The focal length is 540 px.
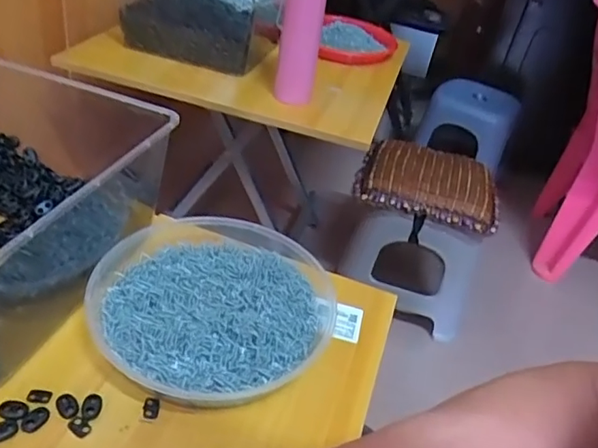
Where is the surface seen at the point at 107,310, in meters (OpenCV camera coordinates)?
(-0.176, 0.079, 0.496)

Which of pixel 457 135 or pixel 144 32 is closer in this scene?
pixel 144 32

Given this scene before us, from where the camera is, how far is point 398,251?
1.165 m

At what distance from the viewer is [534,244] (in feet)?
5.255

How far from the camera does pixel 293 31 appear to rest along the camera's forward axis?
3.463 feet

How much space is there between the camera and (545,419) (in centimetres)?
37.0

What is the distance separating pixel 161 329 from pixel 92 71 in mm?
656

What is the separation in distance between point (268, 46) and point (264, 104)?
18.8 cm

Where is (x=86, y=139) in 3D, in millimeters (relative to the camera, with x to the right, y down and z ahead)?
(-429, -172, 1096)

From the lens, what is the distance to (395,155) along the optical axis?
121.1 centimetres

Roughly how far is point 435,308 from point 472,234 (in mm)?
202

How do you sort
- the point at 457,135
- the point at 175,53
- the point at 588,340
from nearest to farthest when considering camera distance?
the point at 175,53 → the point at 588,340 → the point at 457,135

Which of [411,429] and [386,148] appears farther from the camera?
[386,148]

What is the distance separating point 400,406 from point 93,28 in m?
1.108

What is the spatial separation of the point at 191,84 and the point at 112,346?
0.704 meters

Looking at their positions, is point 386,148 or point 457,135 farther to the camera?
point 457,135

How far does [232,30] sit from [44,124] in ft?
1.371

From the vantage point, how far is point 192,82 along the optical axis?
41.58 inches

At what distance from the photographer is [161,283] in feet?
1.779

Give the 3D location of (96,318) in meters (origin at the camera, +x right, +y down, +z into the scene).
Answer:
(-0.179, 0.083, 0.477)

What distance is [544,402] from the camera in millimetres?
374

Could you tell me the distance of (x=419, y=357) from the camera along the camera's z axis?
4.142 feet

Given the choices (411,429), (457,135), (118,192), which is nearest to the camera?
(411,429)
